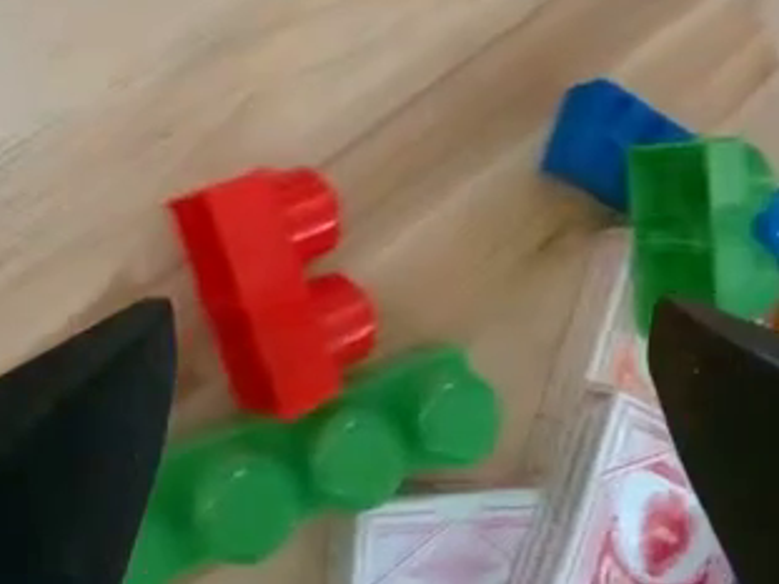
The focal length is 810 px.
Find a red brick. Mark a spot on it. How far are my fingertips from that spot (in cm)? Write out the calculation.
Where the fingertips would meet: at (428, 333), depth ≈ 11.0 cm
Red brick: at (274, 284), depth ≈ 20.9 cm
Ahead = object depth − fingertip depth = 20.9 − 11.0 = 9.9 cm
Right of the fingertips ≈ -3.0 cm
Down from the fingertips ≈ 0.5 cm
Total distance = √(ahead² + right² + down²) = √(9.9² + (-3.0)² + 0.5²) = 10.4 cm
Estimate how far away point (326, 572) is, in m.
0.240
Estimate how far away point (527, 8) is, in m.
0.286
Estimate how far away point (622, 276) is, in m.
0.270
